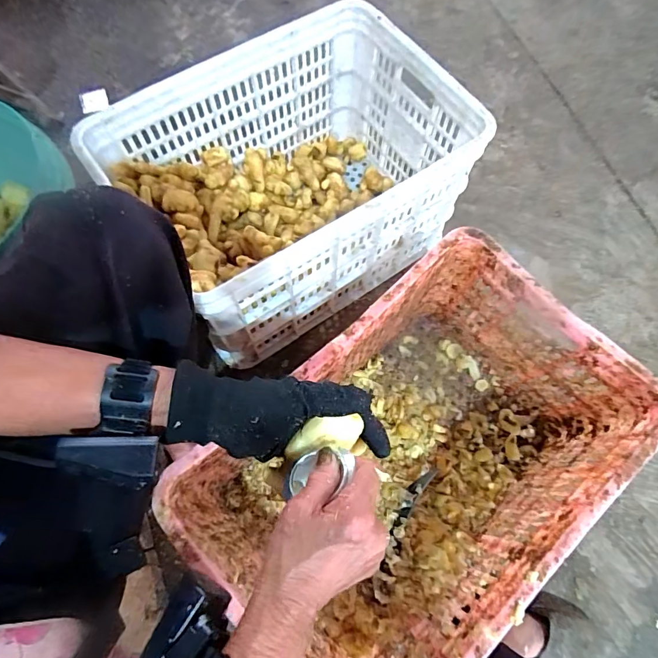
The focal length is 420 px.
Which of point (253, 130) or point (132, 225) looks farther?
point (253, 130)

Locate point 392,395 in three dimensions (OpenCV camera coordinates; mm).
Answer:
(114, 124, 735)

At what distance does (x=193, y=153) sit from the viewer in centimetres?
75.5

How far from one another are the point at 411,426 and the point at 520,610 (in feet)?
1.040

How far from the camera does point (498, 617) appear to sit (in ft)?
1.289

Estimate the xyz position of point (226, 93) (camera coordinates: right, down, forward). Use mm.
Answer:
(-165, -375, 702)

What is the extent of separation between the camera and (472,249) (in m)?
0.575

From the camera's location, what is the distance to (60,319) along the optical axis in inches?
13.89

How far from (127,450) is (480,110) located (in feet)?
2.094

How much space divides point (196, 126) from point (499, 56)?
79.7 centimetres

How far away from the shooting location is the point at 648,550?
0.655 meters

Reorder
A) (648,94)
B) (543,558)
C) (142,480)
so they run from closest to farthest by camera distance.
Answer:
(142,480) → (543,558) → (648,94)

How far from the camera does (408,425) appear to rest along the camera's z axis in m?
0.683

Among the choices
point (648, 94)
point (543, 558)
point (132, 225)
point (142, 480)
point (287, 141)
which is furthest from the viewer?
point (648, 94)

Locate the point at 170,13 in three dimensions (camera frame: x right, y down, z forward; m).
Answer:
(-0.397, -0.785, 1.109)

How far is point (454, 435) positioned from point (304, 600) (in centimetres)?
50.3

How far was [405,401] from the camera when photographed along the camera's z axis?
727 millimetres

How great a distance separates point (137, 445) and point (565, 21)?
1.384 meters

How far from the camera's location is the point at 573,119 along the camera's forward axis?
99.0 centimetres

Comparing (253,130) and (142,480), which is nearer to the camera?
(142,480)

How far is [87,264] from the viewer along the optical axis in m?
0.347

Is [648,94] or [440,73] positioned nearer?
[440,73]

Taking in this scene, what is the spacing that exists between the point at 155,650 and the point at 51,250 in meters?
0.309
